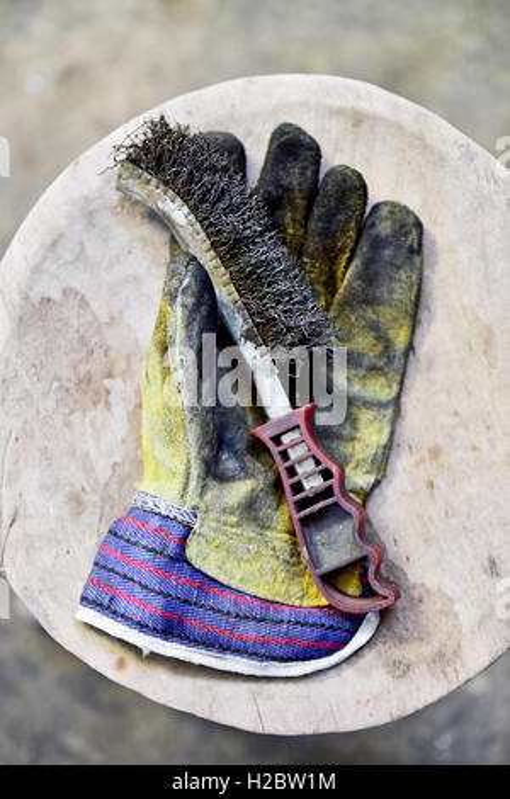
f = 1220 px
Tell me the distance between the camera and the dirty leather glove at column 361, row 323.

62.1 centimeters

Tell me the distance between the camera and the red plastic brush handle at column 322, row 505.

59.3 centimeters

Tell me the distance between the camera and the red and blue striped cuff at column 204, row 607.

60.3 centimeters

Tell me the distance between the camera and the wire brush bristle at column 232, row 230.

58.9 centimeters

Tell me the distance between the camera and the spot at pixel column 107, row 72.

78.6 centimeters

